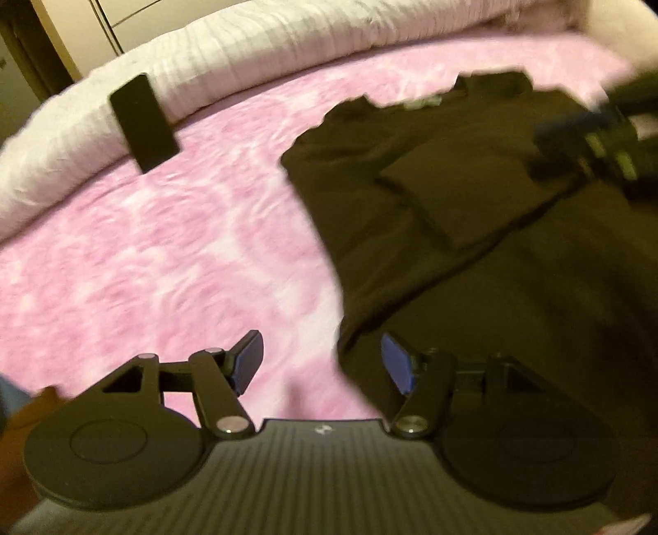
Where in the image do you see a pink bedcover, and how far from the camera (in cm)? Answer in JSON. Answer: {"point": [164, 255], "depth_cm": 27}
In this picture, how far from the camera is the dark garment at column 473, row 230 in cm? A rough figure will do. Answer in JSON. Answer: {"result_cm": 20}
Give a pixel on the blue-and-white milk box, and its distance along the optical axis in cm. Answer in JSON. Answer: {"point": null, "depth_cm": null}
